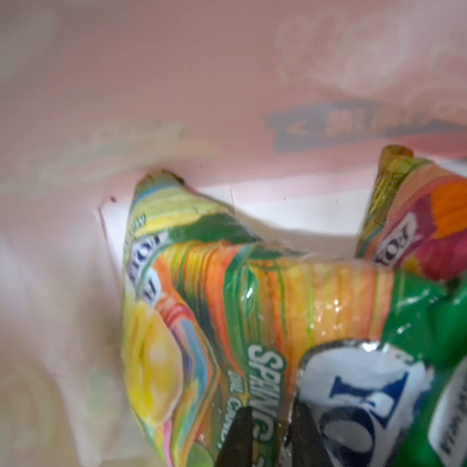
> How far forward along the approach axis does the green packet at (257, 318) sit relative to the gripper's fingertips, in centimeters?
roughly 1.0 cm
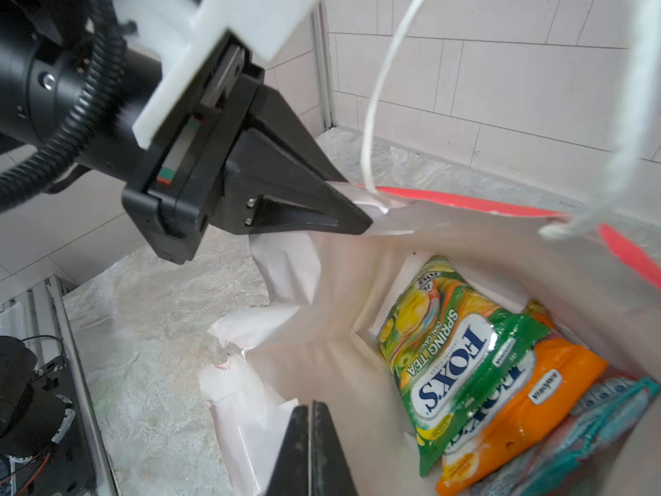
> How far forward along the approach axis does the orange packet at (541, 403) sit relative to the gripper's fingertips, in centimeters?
roughly 6.0 cm
